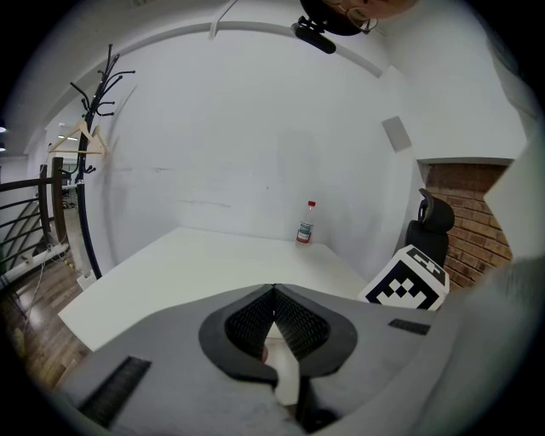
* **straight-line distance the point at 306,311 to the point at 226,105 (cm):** 83
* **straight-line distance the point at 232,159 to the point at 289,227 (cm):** 46
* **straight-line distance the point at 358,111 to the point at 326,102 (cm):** 24
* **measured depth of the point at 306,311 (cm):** 6
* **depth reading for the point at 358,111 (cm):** 60
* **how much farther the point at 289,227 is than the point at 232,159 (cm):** 10
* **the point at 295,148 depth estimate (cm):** 61
